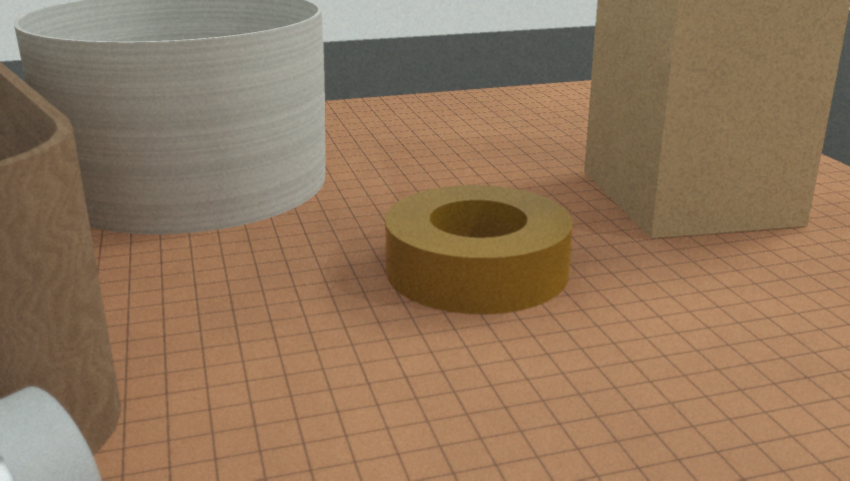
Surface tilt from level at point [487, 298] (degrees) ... 90
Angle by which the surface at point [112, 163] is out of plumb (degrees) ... 2
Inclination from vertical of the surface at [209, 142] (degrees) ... 2
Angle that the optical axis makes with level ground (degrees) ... 24
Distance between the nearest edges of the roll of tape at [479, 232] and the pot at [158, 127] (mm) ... 57
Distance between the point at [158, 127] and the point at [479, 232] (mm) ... 117
